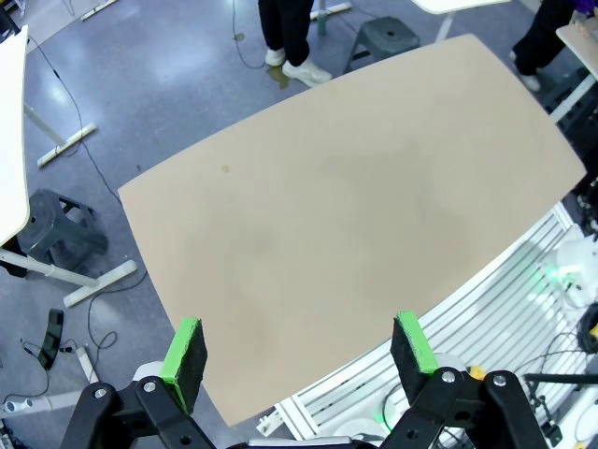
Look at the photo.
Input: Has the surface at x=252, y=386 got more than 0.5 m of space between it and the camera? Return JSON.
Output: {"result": true}
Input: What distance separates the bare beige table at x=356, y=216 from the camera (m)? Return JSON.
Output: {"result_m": 0.720}
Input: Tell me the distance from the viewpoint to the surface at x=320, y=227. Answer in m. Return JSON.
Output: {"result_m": 0.713}
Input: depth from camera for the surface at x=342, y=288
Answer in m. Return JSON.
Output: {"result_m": 0.675}
